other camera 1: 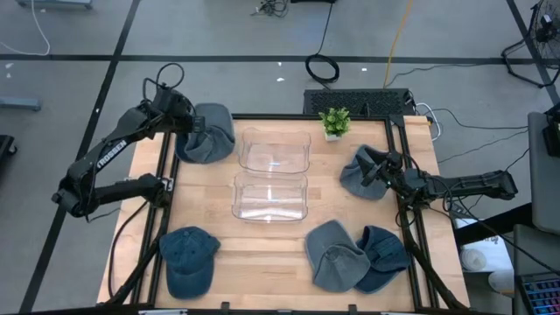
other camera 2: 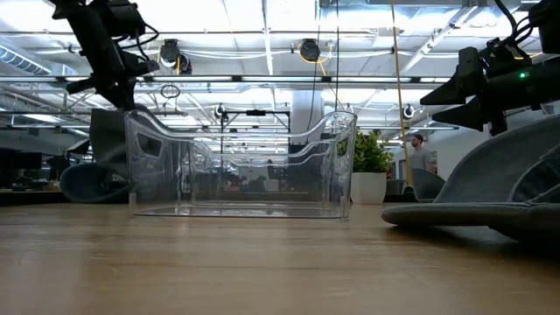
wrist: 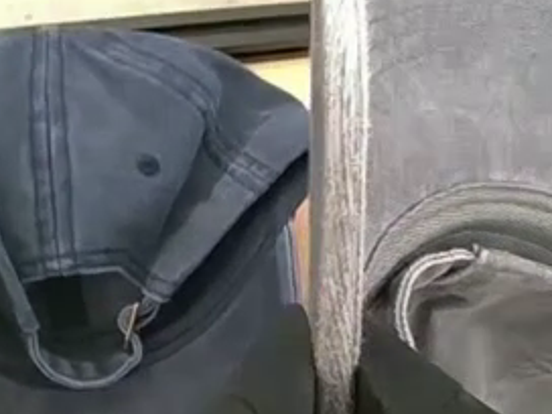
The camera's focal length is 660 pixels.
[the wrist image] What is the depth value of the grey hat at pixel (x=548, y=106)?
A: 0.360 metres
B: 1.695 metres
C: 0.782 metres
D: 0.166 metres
D

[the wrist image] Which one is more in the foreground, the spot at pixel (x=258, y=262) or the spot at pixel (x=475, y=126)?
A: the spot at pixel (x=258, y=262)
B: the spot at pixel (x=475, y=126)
B

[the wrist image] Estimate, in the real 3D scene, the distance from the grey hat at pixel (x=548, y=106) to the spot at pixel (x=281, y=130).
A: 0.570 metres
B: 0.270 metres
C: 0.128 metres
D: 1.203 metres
C

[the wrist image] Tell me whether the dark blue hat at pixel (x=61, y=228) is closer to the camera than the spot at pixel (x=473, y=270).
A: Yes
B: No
B

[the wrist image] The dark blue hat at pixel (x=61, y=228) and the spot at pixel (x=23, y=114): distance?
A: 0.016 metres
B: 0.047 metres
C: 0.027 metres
B

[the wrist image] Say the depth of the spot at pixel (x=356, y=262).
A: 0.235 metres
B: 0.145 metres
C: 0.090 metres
C

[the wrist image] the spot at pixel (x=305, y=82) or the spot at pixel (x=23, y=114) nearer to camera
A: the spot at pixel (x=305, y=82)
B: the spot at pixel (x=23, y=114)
B

